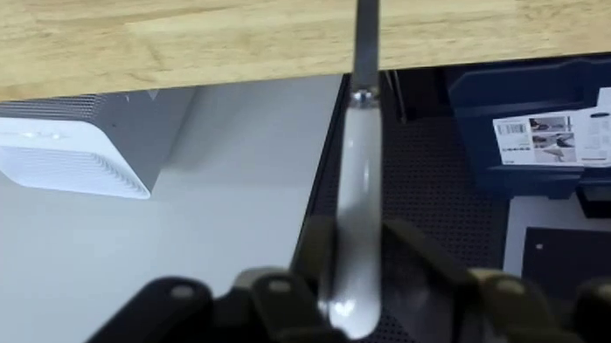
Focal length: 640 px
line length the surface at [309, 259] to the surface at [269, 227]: 39.3 inches.
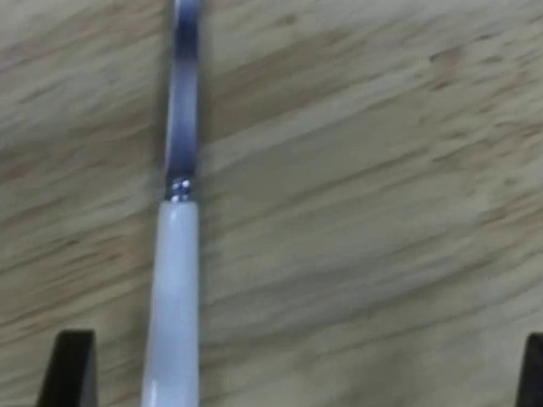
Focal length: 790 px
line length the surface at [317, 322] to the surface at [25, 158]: 3.0 inches.
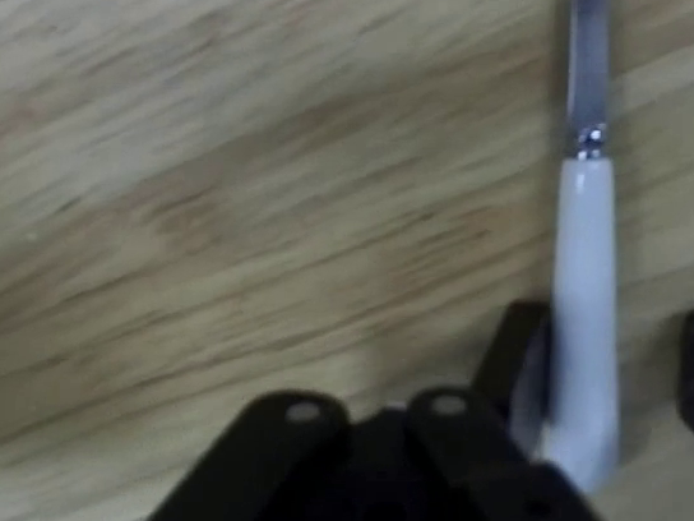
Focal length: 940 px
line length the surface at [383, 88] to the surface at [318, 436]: 2.5 inches.
